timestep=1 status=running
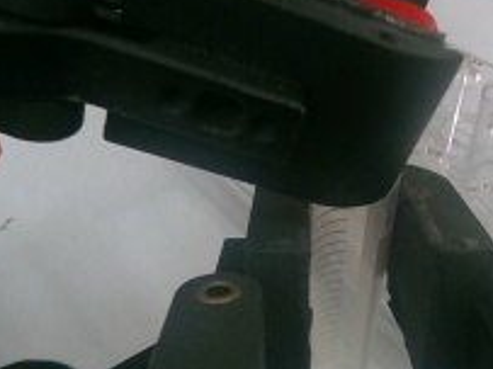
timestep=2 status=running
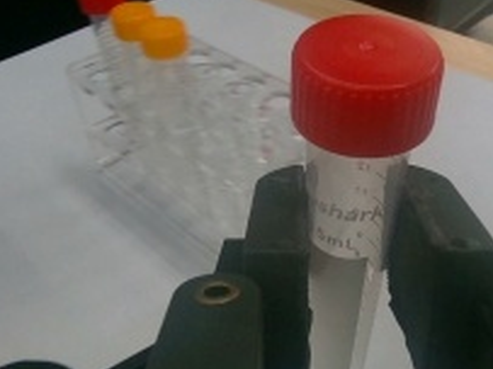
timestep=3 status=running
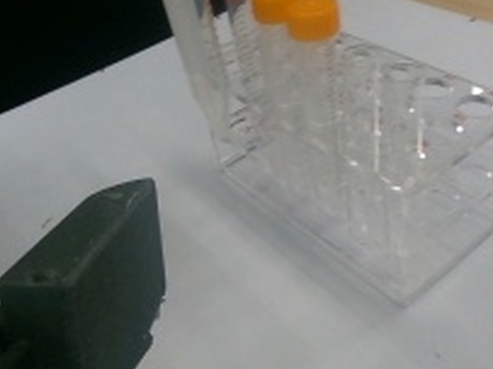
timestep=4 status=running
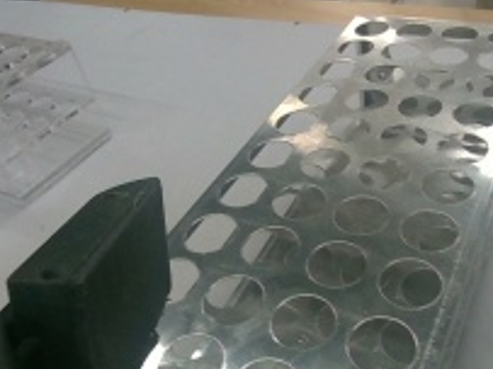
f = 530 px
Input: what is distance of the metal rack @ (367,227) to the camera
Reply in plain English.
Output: Somewhere near 6.8 inches.
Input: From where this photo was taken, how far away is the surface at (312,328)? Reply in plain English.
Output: Approximately 5.8 inches.
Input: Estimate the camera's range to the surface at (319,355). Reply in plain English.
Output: Somewhere near 5.6 inches.
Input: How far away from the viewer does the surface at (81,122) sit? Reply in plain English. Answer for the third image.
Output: Close to 16.2 inches.
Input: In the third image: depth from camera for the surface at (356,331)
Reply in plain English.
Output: Looks like 9.0 inches.
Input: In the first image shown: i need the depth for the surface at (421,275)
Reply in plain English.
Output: 3.0 inches.
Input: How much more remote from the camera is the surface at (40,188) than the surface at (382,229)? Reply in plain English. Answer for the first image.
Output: About 7.8 inches further away.
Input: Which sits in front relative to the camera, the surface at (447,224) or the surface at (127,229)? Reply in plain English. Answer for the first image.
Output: That's the surface at (447,224).
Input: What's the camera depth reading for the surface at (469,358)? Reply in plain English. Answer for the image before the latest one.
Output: 8.2 inches from the camera.
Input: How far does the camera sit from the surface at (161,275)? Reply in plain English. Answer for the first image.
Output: That's 9.3 inches.
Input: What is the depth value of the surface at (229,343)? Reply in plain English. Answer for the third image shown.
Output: It's roughly 9.4 inches from the lens.
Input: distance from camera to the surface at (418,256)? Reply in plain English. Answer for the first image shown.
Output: About 3.1 inches.
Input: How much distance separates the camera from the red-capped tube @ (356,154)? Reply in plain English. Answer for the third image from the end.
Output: I'd say 2.8 inches.
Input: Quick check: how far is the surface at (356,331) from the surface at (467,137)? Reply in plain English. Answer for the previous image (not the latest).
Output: It comes to 3.8 inches.
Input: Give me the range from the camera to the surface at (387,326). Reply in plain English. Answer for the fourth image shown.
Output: Estimated at 5.6 inches.
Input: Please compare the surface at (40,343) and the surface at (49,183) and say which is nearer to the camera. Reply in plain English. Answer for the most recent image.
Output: The surface at (40,343) is the nearer one.
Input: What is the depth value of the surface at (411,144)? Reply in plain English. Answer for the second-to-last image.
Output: It's about 8.3 inches away.
